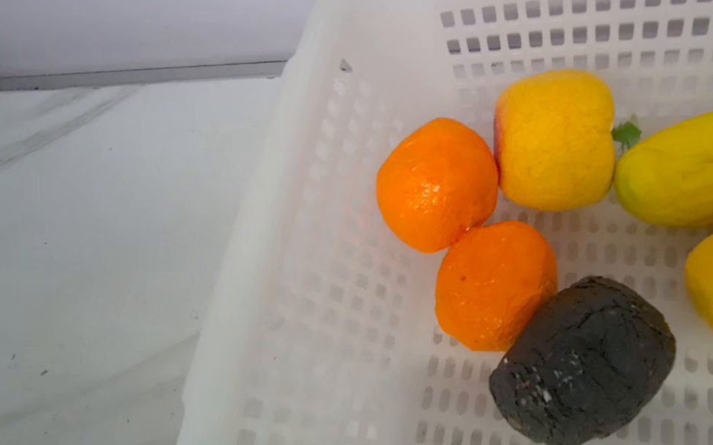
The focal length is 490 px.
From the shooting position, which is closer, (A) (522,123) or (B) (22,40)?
(A) (522,123)

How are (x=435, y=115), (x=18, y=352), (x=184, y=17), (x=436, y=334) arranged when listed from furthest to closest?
(x=184, y=17)
(x=18, y=352)
(x=435, y=115)
(x=436, y=334)

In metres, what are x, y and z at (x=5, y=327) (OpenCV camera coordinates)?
(-0.249, 0.075, 0.418)

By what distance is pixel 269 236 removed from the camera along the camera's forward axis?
8.00 inches

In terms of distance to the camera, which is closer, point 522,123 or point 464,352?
point 522,123

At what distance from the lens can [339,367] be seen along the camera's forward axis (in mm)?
223

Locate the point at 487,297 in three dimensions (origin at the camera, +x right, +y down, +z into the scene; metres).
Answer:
(0.059, 0.031, 0.211)

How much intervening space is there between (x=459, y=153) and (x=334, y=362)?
0.103 meters

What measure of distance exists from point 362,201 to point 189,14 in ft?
0.884

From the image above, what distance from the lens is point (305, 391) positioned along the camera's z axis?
0.679ft

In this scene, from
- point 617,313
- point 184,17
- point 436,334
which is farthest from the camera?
point 184,17

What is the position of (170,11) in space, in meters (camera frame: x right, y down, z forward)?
(-0.137, -0.151, 0.442)

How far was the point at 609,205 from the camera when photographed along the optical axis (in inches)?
9.57

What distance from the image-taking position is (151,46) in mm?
491

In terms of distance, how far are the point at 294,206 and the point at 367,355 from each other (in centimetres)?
7.5

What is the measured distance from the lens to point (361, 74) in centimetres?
24.8

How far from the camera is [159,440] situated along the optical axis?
0.316 meters

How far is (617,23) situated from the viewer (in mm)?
215

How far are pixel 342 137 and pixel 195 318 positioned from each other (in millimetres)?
172

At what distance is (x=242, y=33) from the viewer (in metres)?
0.437

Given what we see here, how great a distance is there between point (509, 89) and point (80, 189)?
0.362 metres

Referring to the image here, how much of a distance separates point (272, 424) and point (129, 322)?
0.210 metres

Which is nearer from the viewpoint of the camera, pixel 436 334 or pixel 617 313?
pixel 617 313
